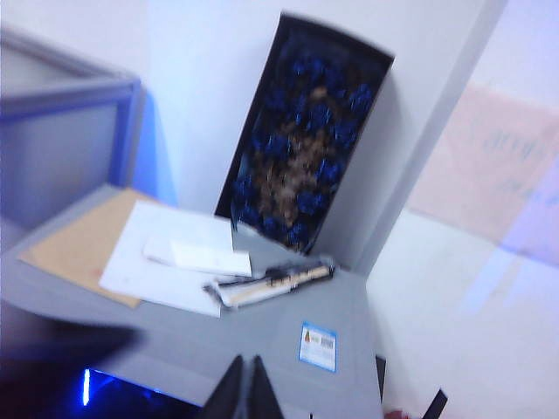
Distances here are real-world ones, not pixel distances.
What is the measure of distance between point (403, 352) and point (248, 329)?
0.418 meters

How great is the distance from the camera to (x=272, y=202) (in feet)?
2.539

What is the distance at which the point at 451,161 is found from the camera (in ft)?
2.042

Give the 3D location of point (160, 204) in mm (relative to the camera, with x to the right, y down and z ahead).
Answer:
(-199, -6, 636)

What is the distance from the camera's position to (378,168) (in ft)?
2.779

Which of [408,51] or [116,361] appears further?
[408,51]

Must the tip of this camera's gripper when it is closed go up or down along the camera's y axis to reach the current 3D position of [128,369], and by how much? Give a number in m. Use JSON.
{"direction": "down", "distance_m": 0.112}

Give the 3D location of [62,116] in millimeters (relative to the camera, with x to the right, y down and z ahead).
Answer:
(-384, -159, 691)

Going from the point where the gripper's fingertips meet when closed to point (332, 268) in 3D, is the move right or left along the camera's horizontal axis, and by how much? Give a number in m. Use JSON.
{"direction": "right", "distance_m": 0.082}

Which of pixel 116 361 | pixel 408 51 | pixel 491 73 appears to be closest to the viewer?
pixel 116 361

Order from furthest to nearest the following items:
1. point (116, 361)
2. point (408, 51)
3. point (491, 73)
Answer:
point (408, 51) → point (491, 73) → point (116, 361)

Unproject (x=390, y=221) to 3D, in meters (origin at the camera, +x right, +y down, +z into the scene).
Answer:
(0.194, 0.024, 0.723)

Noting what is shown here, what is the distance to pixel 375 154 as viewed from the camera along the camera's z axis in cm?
84.0

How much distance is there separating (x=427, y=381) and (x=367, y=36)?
675 mm

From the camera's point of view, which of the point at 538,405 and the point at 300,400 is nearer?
the point at 300,400

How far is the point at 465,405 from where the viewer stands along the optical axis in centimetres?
76.1

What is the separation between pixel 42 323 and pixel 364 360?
368 mm

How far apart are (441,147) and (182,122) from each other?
577 mm

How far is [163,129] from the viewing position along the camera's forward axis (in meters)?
0.937

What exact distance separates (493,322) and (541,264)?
13.1 centimetres

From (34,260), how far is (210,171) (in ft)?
1.754

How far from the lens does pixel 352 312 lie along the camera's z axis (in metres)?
0.556

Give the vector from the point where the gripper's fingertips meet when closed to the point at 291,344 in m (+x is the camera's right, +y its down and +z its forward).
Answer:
(0.017, 0.121, 0.366)

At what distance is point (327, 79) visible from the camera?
0.751m

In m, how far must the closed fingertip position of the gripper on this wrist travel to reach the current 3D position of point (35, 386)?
0.157

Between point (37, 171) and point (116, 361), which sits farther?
point (37, 171)

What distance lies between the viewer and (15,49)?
91.0cm
